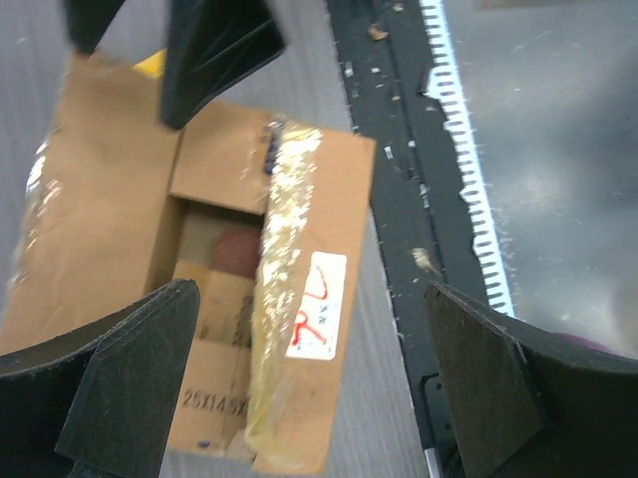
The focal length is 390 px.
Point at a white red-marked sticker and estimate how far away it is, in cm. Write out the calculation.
Pixel: (315, 333)
Edge pixels: (310, 358), (325, 253)
Size in the image = √((325 - 310)² + (358 - 253)²) = 106 px
Real size ≈ 7.6 cm
Depth = focal length · real size / size in the image = 390 · 7.6 / 106 = 28.0 cm
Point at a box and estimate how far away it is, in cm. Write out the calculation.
Pixel: (138, 204)
Edge pixels: (25, 222), (351, 308)
Size in the image = √((351 - 25)² + (308 - 222)²) = 337 px
Real size ≈ 21.8 cm
Depth = focal length · real size / size in the image = 390 · 21.8 / 337 = 25.2 cm
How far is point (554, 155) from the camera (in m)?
0.43
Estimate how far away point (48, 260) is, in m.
0.24
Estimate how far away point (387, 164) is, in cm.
40.2
